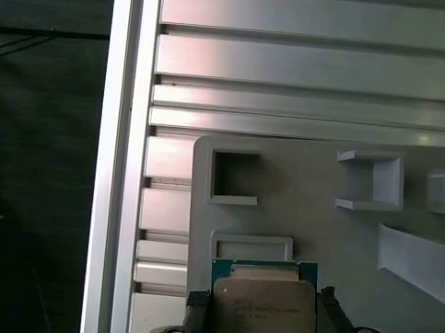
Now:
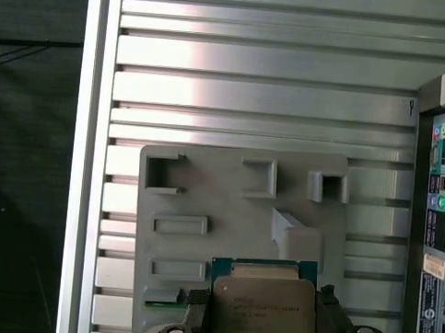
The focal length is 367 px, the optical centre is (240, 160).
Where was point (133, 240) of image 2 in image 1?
[183, 269]
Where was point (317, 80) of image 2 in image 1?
[435, 48]
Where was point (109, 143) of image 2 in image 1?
[148, 133]
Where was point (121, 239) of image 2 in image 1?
[165, 268]
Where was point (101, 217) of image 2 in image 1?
[138, 237]
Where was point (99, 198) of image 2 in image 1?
[136, 209]
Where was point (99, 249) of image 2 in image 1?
[134, 282]
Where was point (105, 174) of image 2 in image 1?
[143, 176]
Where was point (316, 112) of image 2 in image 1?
[435, 92]
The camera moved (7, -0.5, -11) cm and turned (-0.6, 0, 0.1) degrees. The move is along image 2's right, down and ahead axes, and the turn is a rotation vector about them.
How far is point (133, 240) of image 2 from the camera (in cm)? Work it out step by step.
Match in image 1: (183, 269)
Lens distortion: small
Corrected for the turn = (183, 269) rotated by (0.6, 0, -0.1) degrees = (183, 265)
Shift in x = 183 - 133 = 50 px
Pixels from centre = 183 - 240 = -57 px
Depth = (focal length * move right - pixels from centre * move ahead) / shift = (367 * 7 - (-57) * (-11)) / 50 = (2569 - 627) / 50 = 1942 / 50 = 38.8 cm
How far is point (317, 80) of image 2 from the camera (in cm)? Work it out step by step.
Match in image 1: (435, 48)
Lens distortion: small
Corrected for the turn = (435, 48) rotated by (0.6, 0, -0.1) degrees = (435, 43)
Shift in x = 435 - 317 = 118 px
Pixels from centre = 435 - 240 = 195 px
Depth = (focal length * move right - pixels from centre * move ahead) / shift = (367 * 7 - 195 * (-11)) / 118 = (2569 - (-2145)) / 118 = 4714 / 118 = 39.9 cm
